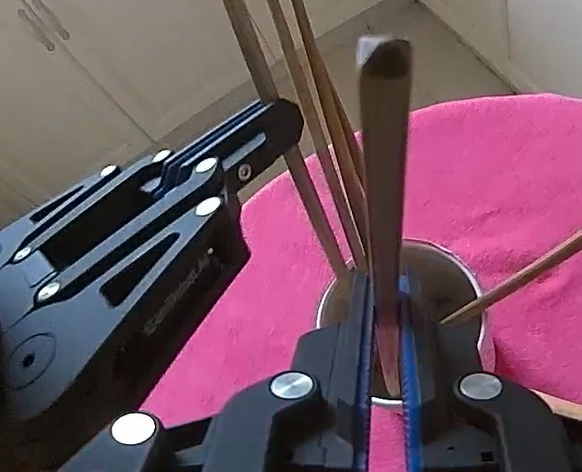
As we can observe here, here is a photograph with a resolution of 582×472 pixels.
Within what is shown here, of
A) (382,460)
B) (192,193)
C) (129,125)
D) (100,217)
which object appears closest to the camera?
(192,193)

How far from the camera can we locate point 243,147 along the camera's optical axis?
6.76 inches

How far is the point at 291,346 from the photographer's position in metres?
0.355

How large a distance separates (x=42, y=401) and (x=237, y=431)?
0.044m

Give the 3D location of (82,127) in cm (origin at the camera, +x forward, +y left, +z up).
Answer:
(127.9, 57.6, 27.1)

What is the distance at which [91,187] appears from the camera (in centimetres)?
17.9

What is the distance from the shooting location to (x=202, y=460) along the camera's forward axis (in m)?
0.078

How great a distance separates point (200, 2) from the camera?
3.692 ft

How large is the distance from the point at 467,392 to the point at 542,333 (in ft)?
0.812

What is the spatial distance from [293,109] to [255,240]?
0.225 meters

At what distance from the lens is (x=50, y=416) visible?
9.0 cm

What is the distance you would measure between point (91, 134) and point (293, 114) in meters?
1.277

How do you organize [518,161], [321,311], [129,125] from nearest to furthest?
[321,311] → [518,161] → [129,125]

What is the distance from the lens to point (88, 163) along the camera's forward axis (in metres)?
1.386

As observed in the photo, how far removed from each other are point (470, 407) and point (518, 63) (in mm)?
1082

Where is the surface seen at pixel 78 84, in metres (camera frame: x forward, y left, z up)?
(1.171, 0.551, 0.357)

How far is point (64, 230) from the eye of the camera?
0.512ft

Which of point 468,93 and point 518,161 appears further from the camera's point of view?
point 468,93

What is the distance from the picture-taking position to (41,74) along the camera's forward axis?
1099 millimetres

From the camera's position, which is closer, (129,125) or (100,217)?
(100,217)

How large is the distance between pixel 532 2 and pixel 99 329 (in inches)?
36.17

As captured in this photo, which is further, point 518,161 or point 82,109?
point 82,109

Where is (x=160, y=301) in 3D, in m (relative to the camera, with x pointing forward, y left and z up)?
(0.112, 0.030, -0.015)
